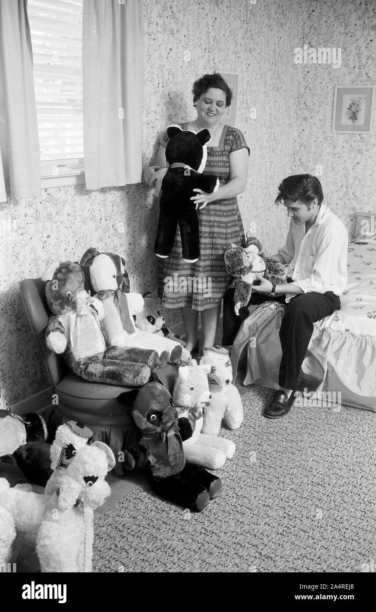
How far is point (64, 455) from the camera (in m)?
1.661
